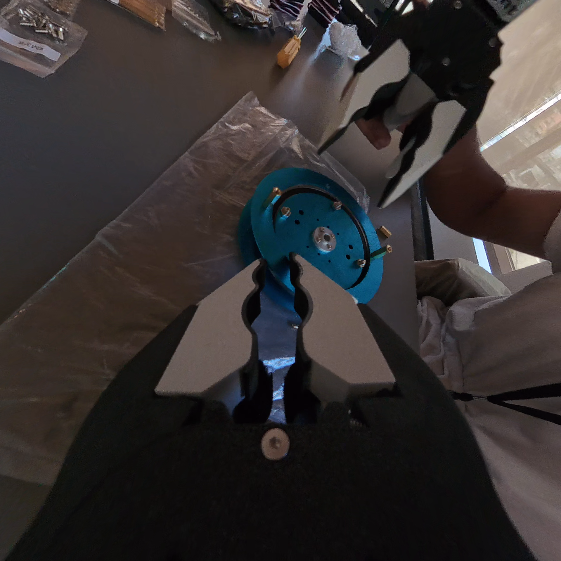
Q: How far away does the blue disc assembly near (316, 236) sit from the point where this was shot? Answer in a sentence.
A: By my estimate, the blue disc assembly near (316, 236) is 17.1 centimeters from the camera.
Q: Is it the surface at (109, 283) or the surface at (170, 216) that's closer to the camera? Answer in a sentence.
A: In the comparison between the surface at (109, 283) and the surface at (170, 216), the closer to the camera is the surface at (109, 283).
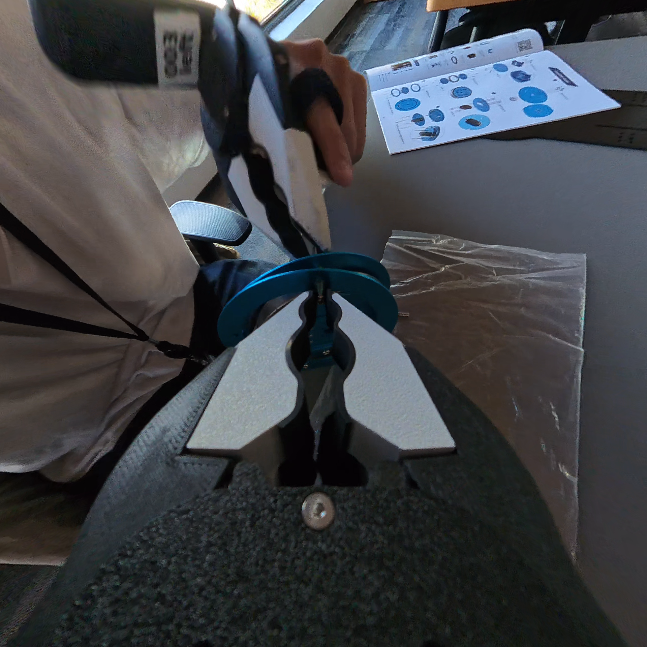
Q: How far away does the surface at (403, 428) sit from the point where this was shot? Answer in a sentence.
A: By my estimate, the surface at (403, 428) is 6.8 centimeters from the camera.
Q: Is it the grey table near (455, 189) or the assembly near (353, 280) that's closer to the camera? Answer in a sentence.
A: In the comparison between the grey table near (455, 189) and the assembly near (353, 280), the closer to the camera is the assembly.
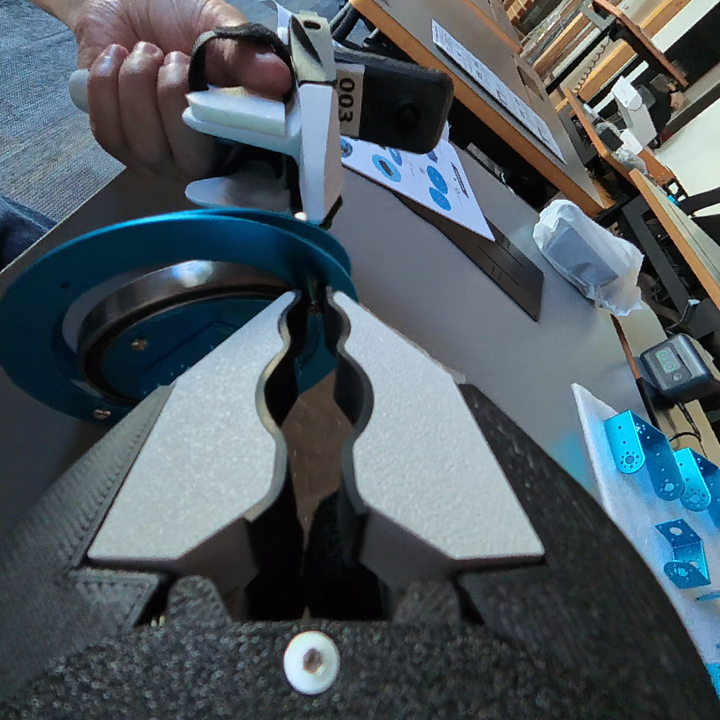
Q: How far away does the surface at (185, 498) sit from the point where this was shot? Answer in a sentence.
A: By my estimate, the surface at (185, 498) is 7.1 centimeters from the camera.
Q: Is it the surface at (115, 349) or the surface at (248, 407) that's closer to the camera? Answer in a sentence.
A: In the comparison between the surface at (115, 349) and the surface at (248, 407), the closer to the camera is the surface at (248, 407).
